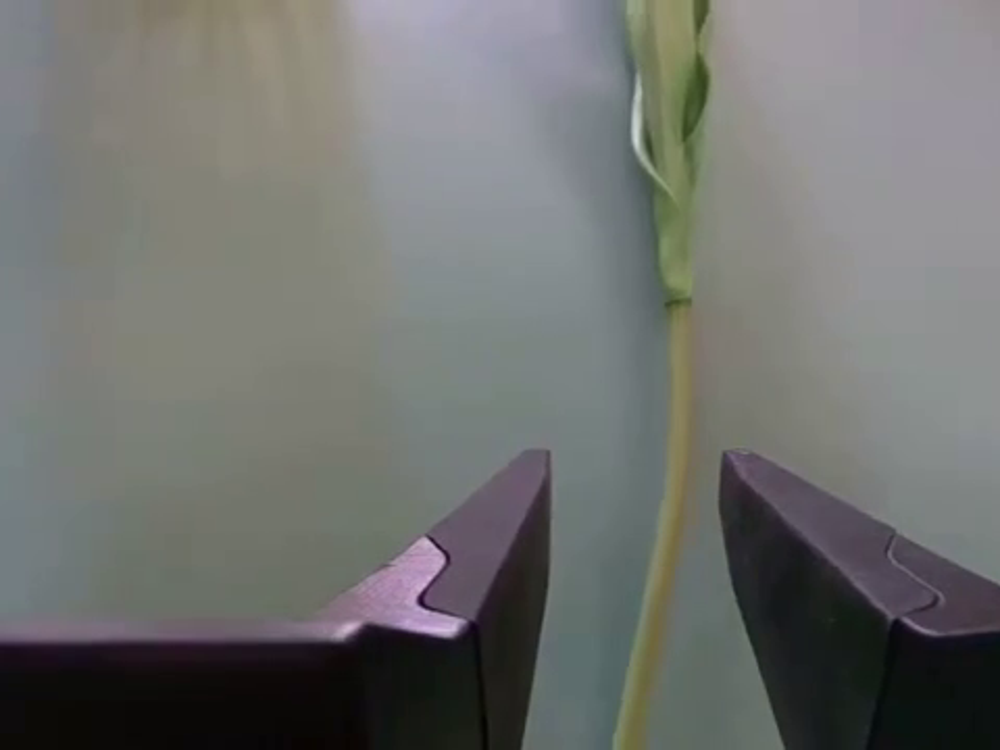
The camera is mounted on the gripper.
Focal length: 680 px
Find the left/right offset of the thin green stem at (680,417) relative to the tips of the gripper. 0.8 cm to the right
Tell me how much farther the gripper must advance to line up with the thin green stem at (680,417). 3.2 cm
